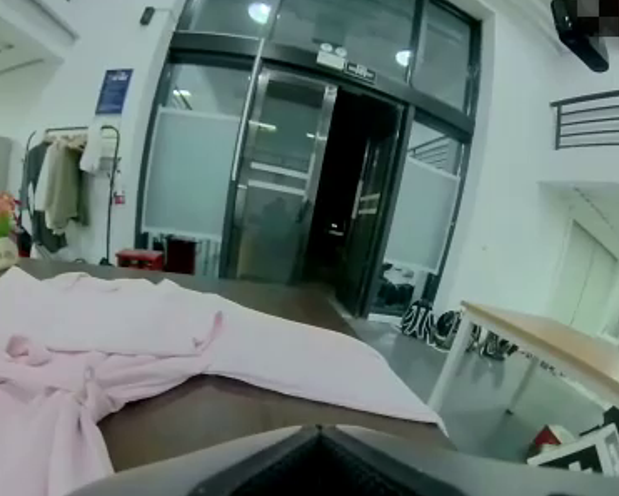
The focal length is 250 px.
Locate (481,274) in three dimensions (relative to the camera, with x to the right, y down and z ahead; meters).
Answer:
(2.097, 0.255, 2.727)

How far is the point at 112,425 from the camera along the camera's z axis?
0.449ft

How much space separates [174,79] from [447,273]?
366.8 cm

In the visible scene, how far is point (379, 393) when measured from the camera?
25.4cm

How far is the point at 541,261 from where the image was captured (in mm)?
2926

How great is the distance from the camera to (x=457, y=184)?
2889mm

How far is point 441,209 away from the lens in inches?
114.47

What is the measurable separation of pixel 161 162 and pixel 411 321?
308.7cm

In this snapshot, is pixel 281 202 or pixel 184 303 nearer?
pixel 184 303

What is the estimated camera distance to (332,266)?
3274mm

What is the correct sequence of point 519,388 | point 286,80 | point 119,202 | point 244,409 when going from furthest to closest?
point 286,80, point 119,202, point 519,388, point 244,409

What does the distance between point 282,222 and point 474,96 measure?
9.621 ft

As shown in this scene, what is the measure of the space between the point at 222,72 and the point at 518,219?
12.406 feet

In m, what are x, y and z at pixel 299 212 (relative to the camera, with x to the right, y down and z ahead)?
(-0.101, -0.358, 2.591)

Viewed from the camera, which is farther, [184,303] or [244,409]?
[184,303]

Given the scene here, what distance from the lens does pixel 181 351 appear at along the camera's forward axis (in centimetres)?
24.4

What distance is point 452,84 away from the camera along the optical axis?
2.806m

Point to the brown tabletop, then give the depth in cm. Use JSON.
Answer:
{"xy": [224, 413], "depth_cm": 18.7}
